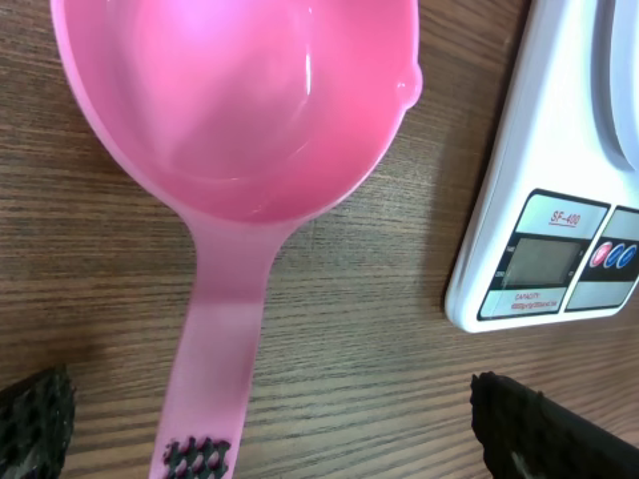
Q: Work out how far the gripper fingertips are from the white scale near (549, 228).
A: 136 mm
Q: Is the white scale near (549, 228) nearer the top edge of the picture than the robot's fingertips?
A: yes
